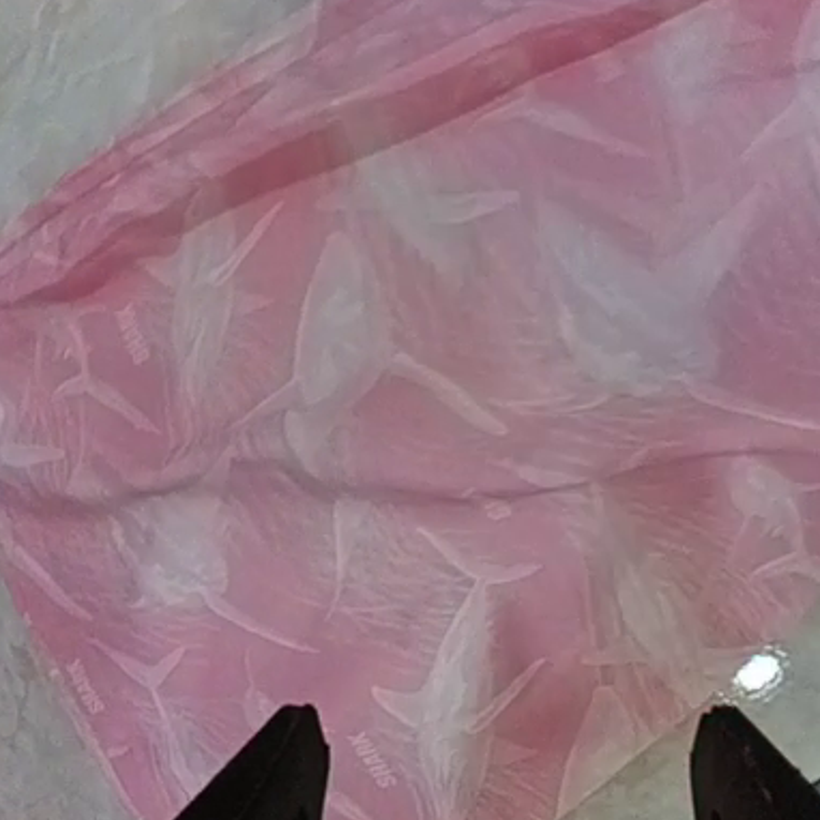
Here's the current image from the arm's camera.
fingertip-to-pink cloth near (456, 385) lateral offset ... left by 0.019 m
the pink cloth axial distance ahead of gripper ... 0.172 m
